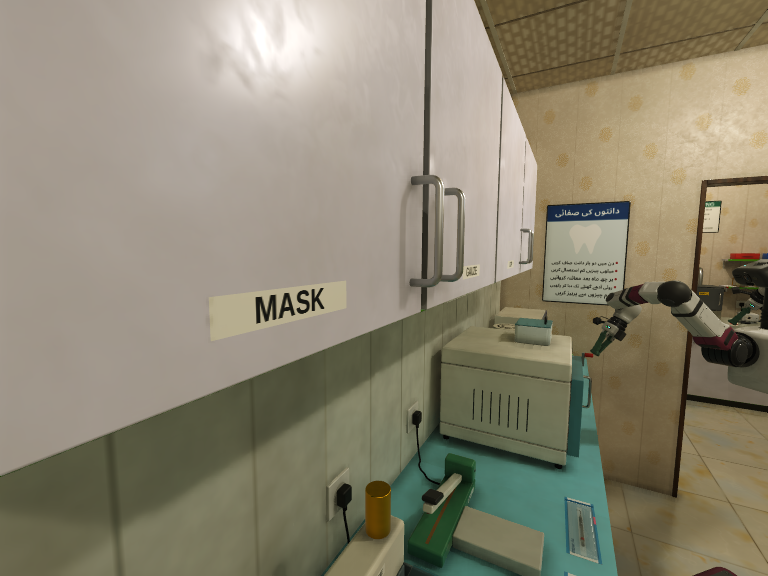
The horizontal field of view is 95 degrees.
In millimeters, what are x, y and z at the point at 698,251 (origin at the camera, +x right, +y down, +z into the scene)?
(1935, -225, 2160)

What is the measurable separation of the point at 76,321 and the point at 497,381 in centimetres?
126.6

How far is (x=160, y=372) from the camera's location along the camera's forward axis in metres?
0.167

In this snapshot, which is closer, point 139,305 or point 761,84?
point 139,305

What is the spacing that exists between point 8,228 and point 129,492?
0.449 metres

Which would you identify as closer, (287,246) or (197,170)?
(197,170)

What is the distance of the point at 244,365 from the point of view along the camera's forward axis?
210 millimetres

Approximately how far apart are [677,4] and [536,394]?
195.2cm

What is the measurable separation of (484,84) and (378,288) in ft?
1.866

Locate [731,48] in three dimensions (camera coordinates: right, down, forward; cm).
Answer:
(197.7, -136.3, 199.7)

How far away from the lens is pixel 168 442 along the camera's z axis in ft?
1.534

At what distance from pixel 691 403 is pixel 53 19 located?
5198 mm

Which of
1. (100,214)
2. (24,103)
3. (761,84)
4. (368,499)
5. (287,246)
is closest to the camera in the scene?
(24,103)

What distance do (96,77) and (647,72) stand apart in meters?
3.005

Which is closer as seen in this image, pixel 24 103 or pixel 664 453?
pixel 24 103

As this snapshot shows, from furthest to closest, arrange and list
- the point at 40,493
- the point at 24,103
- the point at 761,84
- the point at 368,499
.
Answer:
the point at 761,84
the point at 368,499
the point at 40,493
the point at 24,103

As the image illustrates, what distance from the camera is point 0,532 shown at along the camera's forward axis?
330mm

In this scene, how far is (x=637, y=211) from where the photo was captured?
2.293 m

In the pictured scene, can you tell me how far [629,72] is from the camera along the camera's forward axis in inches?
88.56

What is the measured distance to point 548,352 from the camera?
126.5 cm

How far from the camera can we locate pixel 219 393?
0.533 m

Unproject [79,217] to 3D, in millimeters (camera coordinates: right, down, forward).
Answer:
(-118, -27, 136)

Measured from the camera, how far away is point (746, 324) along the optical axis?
11.951 feet
